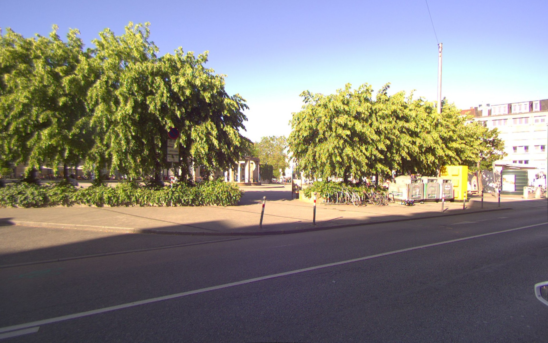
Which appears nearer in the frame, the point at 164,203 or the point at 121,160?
the point at 121,160

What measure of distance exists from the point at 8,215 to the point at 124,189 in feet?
13.4

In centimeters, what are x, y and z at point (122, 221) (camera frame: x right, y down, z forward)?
(-485, 146, 887)

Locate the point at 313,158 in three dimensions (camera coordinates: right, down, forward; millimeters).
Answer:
(2274, -891, 16970)

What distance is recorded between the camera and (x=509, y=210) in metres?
13.8

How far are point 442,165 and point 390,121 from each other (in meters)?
6.54

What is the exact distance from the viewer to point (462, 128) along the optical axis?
67.9 ft

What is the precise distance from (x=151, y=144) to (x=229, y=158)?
13.0 ft

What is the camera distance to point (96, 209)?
37.0ft

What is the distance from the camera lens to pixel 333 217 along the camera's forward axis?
10623 millimetres

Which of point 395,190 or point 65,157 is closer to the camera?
point 65,157

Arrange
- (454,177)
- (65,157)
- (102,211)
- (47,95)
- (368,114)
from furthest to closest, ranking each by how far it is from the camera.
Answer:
(454,177) > (368,114) > (65,157) > (47,95) > (102,211)

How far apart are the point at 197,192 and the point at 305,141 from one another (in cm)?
720

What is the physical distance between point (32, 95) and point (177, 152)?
19.3ft

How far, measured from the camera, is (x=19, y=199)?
38.6 ft

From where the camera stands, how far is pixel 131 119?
1202 cm

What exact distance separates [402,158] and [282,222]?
14.1 m

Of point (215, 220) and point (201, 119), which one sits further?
point (201, 119)

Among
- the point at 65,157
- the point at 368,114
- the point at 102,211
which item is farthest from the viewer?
the point at 368,114

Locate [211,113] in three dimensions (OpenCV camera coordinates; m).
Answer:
(-3.19, -2.83, 13.86)

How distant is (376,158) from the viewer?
59.8ft

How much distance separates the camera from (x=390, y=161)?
18.1 meters

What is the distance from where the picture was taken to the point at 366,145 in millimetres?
16627
